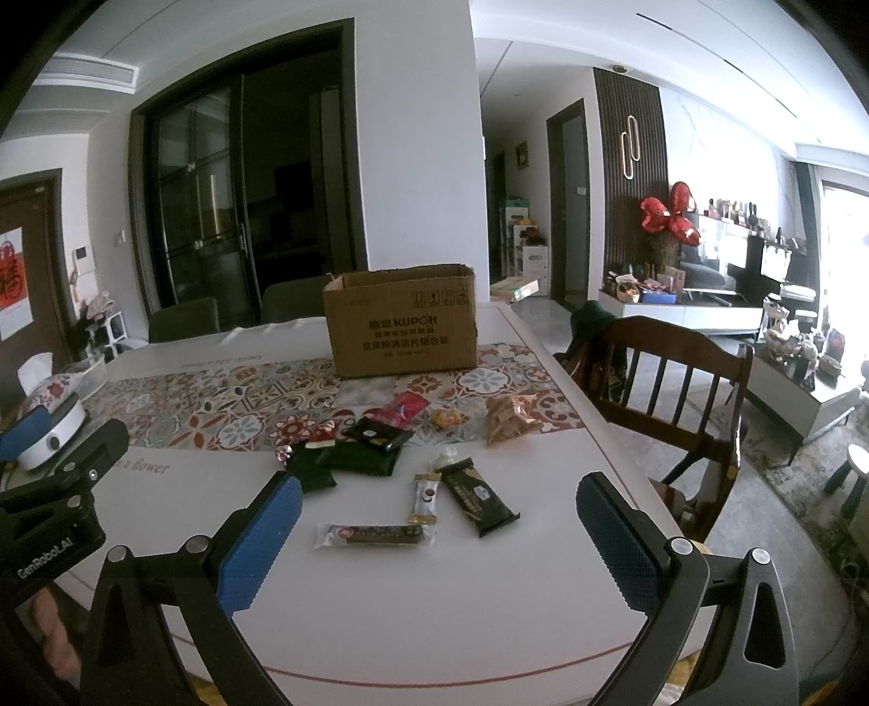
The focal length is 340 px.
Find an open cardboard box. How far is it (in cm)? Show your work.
Location: (402, 321)
Edge pixels: (327, 327), (475, 315)
Span in the image = √((475 - 327)² + (327 - 315)²) = 148 px
Real span ≈ 22.8 cm
Distance from the camera = focal length · real span / span in the image = 340 · 22.8 / 148 = 52.4 cm
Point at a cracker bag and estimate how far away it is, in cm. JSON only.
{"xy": [511, 416], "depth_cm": 36.8}
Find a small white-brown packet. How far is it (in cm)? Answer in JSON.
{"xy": [425, 497], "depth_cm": 29.6}
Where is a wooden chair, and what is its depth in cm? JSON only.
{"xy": [672, 340], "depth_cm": 50.2}
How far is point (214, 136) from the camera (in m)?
1.222
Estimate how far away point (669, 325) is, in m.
0.500
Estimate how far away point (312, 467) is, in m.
0.340
